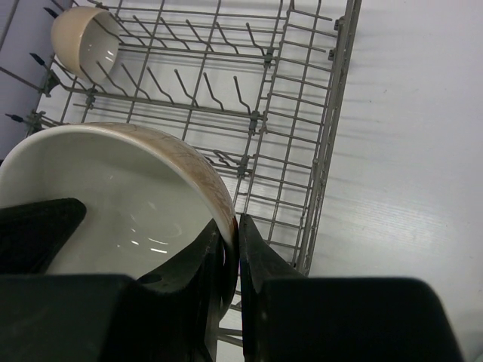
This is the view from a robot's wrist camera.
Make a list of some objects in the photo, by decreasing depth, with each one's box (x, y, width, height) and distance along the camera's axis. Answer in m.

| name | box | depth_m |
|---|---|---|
| metal dish rack | [12, 0, 349, 275] | 0.484 |
| beige cup | [51, 7, 67, 75] | 0.458 |

